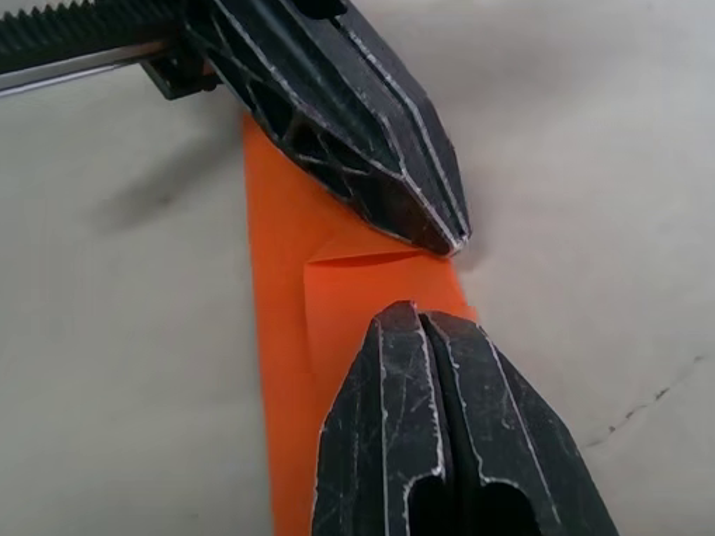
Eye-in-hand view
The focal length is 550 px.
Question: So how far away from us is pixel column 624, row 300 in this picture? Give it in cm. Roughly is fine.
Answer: 10 cm

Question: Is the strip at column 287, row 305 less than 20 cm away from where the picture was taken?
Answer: yes

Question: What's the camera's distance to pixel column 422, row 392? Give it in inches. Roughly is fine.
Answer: 3 in

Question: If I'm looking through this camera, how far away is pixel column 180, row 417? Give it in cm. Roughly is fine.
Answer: 10 cm

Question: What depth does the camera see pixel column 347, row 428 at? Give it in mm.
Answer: 67 mm

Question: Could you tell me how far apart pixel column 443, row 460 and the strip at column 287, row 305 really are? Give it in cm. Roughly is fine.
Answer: 6 cm

